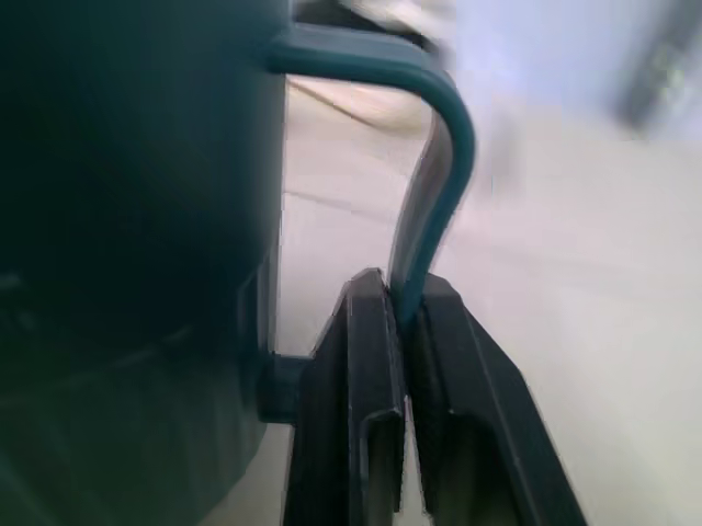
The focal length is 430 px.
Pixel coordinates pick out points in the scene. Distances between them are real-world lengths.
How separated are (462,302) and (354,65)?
0.133ft

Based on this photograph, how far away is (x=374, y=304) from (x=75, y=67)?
52mm

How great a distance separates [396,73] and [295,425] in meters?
0.05

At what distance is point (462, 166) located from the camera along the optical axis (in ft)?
0.20

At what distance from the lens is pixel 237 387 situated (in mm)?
82

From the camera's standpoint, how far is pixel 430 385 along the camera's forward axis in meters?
0.06

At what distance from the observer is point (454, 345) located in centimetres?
6.5

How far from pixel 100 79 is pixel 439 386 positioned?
5.9 cm

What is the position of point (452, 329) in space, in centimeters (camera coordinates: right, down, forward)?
(1.7, 1.0, 6.8)

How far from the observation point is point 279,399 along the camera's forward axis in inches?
3.47

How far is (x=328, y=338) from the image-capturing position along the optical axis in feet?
0.23

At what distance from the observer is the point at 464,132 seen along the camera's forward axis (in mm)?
61

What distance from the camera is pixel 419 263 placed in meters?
0.07

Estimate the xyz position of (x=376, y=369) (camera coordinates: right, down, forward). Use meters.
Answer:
(0.004, 0.015, 0.061)
